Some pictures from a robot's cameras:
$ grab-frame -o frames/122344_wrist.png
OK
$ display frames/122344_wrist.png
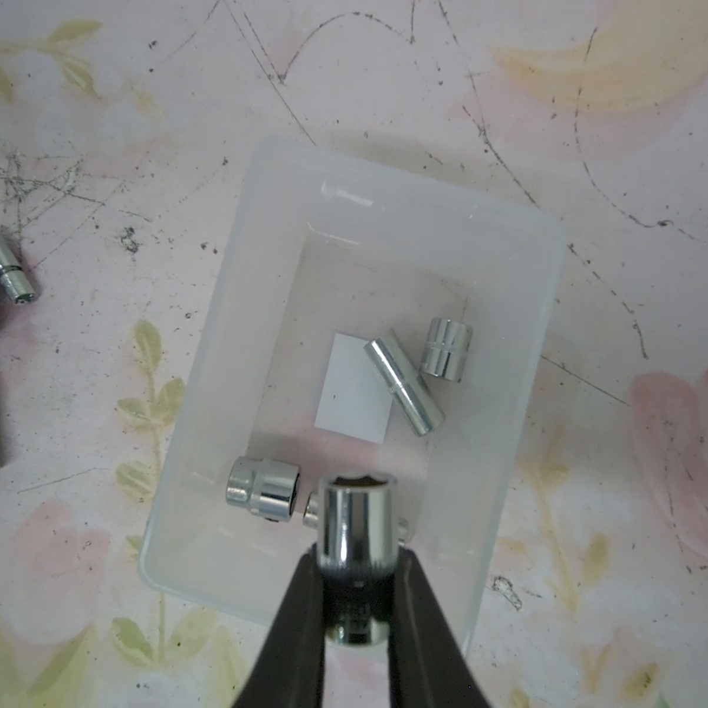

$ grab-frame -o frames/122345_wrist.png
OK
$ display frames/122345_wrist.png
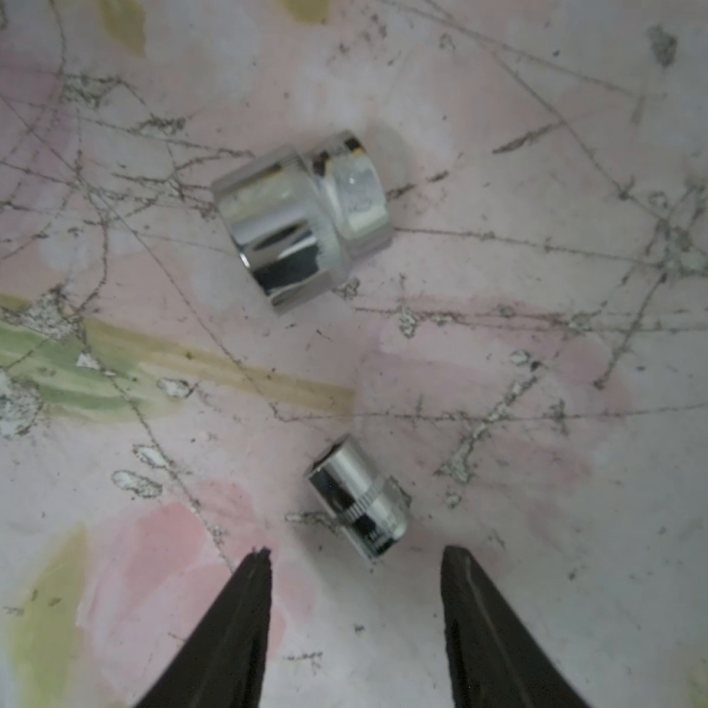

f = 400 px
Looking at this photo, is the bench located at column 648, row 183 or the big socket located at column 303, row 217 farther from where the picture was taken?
bench
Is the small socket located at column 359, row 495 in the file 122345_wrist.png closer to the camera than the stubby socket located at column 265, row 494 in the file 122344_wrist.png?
Yes
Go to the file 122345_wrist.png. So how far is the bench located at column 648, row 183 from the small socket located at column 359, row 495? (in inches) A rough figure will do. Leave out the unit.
4
